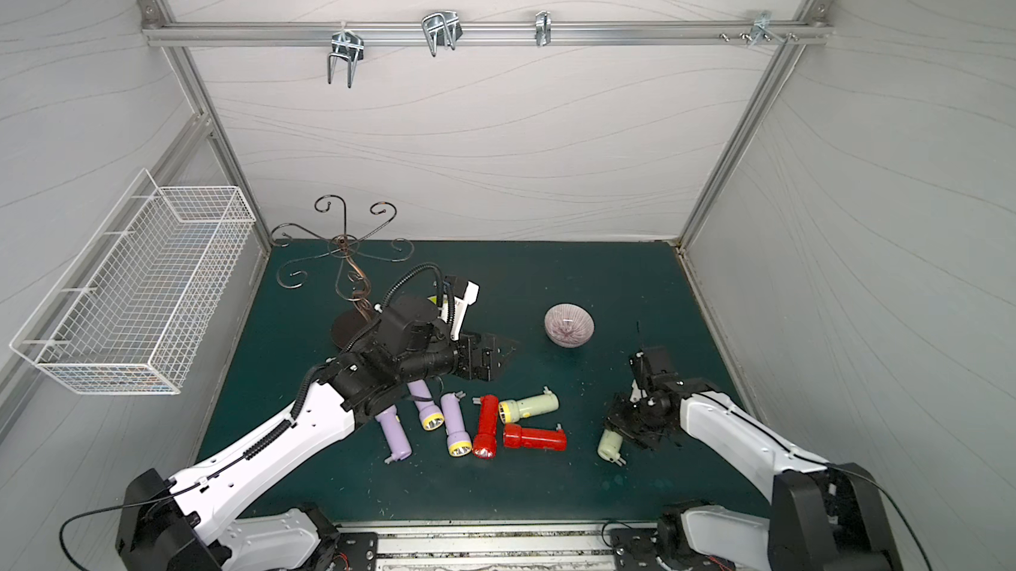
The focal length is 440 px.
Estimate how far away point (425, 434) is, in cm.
88.1
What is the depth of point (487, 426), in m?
0.876
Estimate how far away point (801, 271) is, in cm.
84.4
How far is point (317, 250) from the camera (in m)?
0.793
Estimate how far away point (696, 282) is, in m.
1.212
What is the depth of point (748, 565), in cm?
53.0
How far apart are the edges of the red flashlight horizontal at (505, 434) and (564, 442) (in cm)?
12.3
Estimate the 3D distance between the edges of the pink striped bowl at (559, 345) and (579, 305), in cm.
10.6
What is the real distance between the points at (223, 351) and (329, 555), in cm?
57.9
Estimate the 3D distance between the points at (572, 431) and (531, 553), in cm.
23.8
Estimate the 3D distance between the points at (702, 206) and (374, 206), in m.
0.856
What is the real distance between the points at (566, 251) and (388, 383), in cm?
81.8
